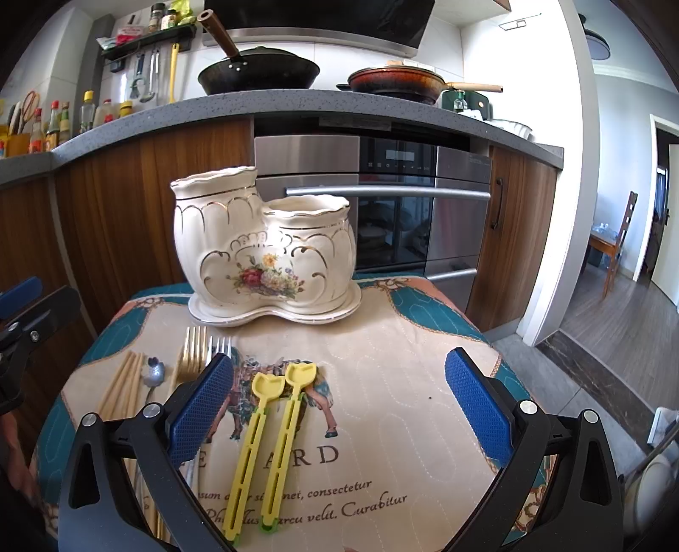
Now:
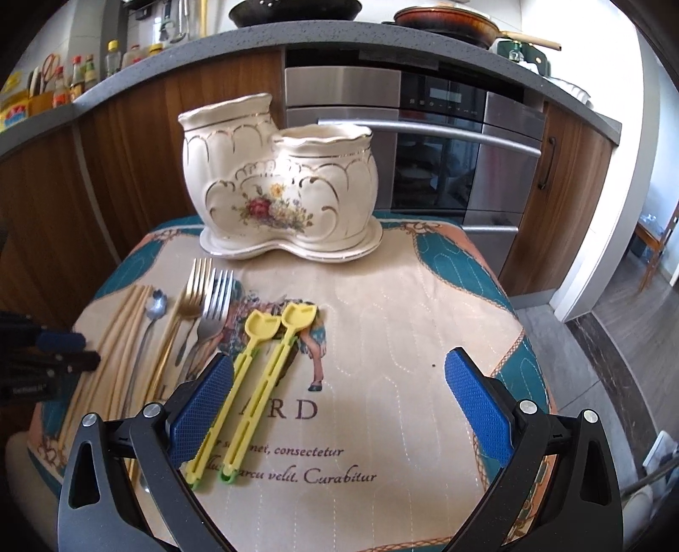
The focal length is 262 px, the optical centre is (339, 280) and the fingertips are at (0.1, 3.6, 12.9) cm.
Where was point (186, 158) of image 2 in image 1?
[179, 226]
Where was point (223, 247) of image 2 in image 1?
[214, 315]
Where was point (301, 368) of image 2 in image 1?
[313, 419]
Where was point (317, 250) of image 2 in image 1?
[306, 313]
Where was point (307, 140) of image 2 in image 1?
[296, 213]
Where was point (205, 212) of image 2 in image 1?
[198, 281]
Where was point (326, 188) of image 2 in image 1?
[316, 256]
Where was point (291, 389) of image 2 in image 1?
[309, 438]
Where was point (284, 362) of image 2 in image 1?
[298, 415]
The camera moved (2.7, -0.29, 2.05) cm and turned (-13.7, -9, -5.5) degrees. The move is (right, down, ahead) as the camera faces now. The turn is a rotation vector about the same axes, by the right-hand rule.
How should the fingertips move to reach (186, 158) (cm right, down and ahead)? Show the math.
In image 1: (179, 226)
Lens distortion: too large to triangulate
Estimated depth ≈ 17.2 cm
Right of the camera ≈ -12.7 cm
Down from the camera ≈ -10.1 cm
From the fingertips = (right, down, depth) - fingertips = (-12.7, -10.1, 17.2) - (0.1, 3.6, 12.9) = (-12.8, -13.7, 4.3) cm
Between the fingers? no
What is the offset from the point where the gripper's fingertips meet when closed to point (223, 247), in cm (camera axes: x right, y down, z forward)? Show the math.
In image 1: (214, 315)
Lens distortion: small
Without the rotation = (214, 315) rotated by (13.7, 9, 5.5) degrees = (262, 242)
Shift in x = 262 - 223 = 39 px
Pixels from centre = 262 - 339 = -77 px
Depth = (focal length * move right - pixels from centre * move ahead) / shift = (262 * 2.7 - (-77) * 2.05) / 39 = (707.4 - (-157.85)) / 39 = 865.25 / 39 = 22.2 cm
Right of the camera ≈ -10.6 cm
Down from the camera ≈ -3.0 cm
From the fingertips = (right, down, depth) - fingertips = (-10.6, -3.0, 22.2) - (0.1, 3.6, 12.9) = (-10.7, -6.6, 9.3) cm
Between the fingers? no
